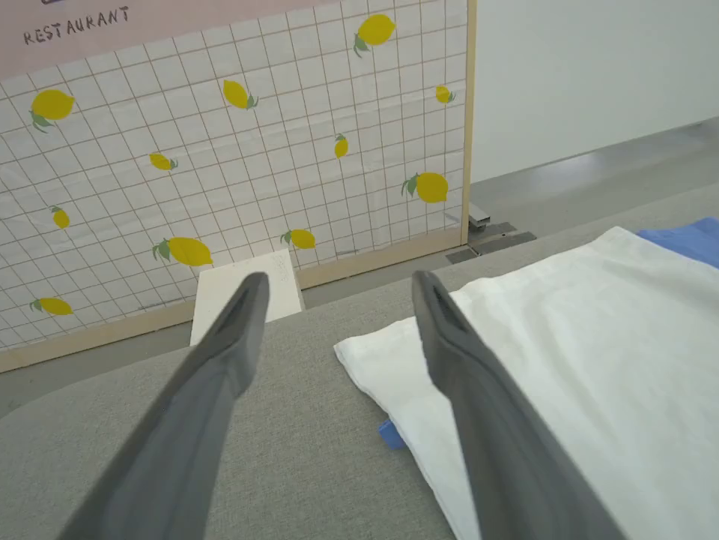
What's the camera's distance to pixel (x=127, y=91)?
~586 mm
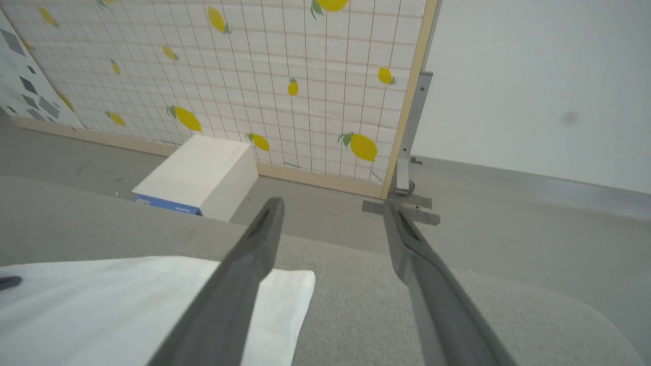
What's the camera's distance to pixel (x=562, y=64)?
~606 mm
